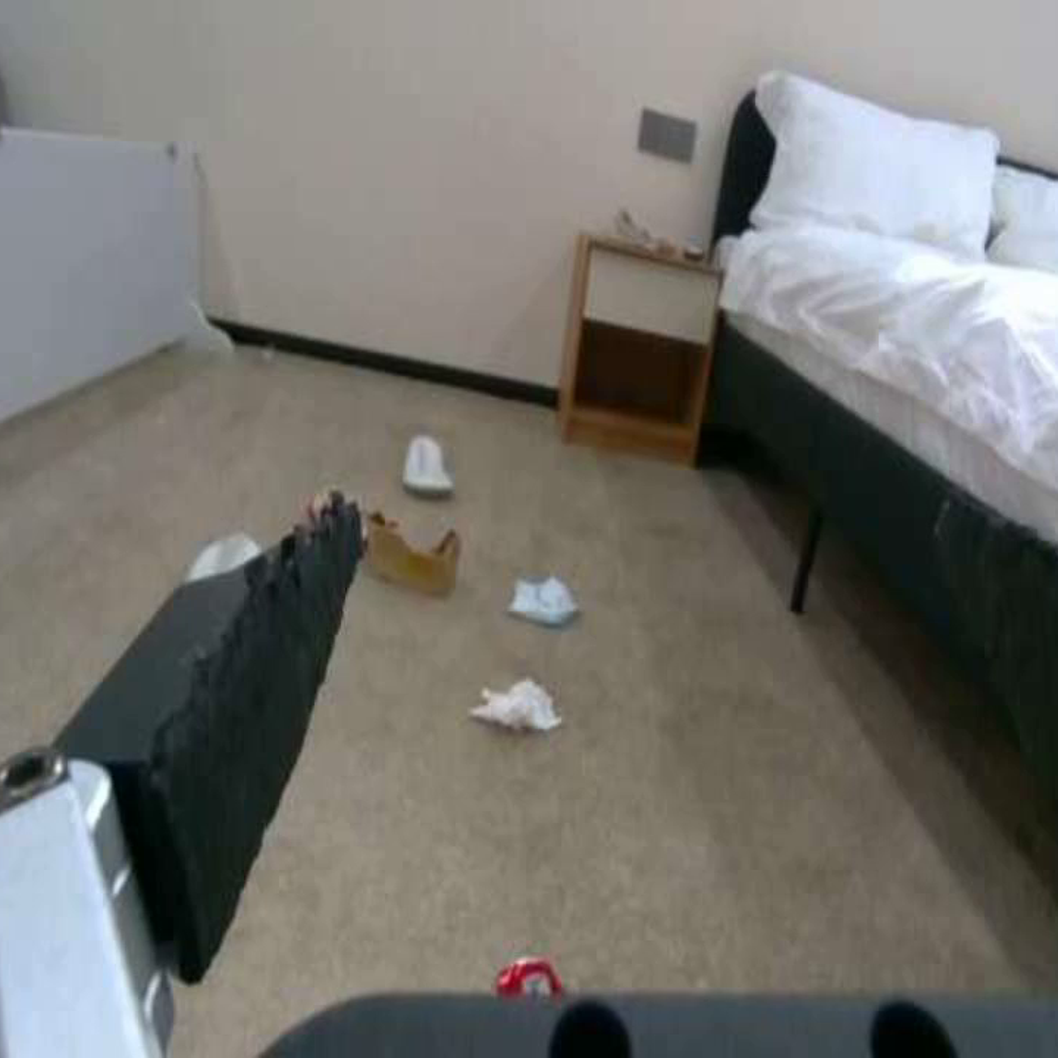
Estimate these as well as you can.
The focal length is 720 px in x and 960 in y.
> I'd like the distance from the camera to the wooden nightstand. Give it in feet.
6.6 ft
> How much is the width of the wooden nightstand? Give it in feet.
1.4 ft
